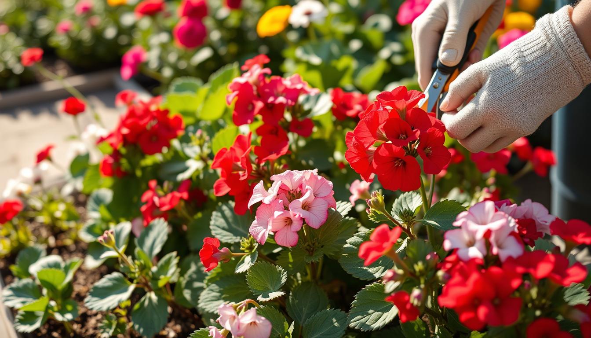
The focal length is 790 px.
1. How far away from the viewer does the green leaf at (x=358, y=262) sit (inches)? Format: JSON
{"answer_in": 32.9}
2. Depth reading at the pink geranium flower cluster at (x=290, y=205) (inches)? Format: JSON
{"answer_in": 31.6}
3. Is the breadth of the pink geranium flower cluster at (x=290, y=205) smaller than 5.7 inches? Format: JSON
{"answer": true}
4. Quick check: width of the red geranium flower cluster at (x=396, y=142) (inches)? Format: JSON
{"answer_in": 3.8}
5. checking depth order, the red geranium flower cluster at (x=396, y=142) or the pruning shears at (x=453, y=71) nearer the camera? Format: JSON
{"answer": "red geranium flower cluster"}
